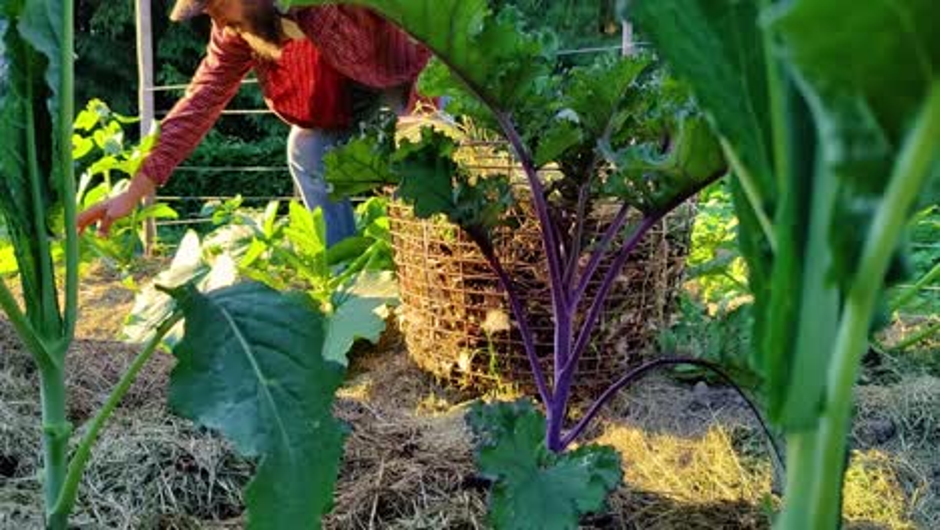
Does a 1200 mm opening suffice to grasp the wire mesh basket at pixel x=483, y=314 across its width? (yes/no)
Yes.
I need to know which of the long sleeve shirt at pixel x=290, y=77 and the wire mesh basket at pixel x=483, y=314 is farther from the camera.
The long sleeve shirt.
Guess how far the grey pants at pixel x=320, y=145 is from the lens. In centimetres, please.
436.3 cm.
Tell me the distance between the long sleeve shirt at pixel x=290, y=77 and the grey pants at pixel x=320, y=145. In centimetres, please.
25.1 cm.
